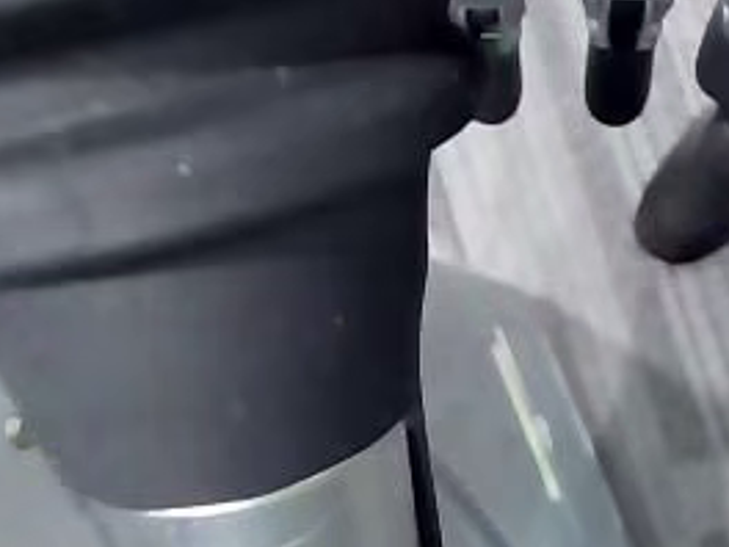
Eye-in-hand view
1. Estimate the true distance between the point at (x=194, y=526) and the point at (x=263, y=493). (Unit: mm) Return JSON.
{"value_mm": 6}
2. Depth reading at the point at (x=194, y=526)? (Unit: mm) Return JSON.
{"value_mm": 64}
3. What depth does the camera see the point at (x=385, y=244) at? (Unit: mm) Return JSON.
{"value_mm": 60}
4. is the point at (x=407, y=283) behind the point at (x=473, y=17) depth-wise
Return JSON.
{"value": false}
5. So how far away from us is the point at (x=222, y=454) in this picture? (Unit: mm) Return JSON.
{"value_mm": 61}
6. How do the point at (x=686, y=454) and the point at (x=263, y=493) compare, which is closer to the camera? Return JSON.
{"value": "point at (x=263, y=493)"}
7. I need the actual distance from the point at (x=385, y=244) to the point at (x=222, y=454), not the on-screen one. (Unit: mm) Return JSON.
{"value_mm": 19}
